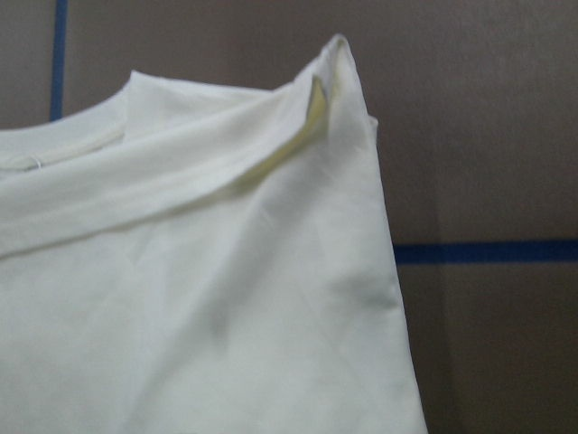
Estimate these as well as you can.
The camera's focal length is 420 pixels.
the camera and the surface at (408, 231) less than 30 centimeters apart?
yes
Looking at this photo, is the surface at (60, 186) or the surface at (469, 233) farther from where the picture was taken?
The surface at (60, 186) sits farther back.
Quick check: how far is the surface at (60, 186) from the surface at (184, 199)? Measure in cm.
About 9.2 centimeters.
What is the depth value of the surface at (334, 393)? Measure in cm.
Roughly 19.8 centimeters.
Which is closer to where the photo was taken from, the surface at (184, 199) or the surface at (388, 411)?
The closer one is the surface at (388, 411).
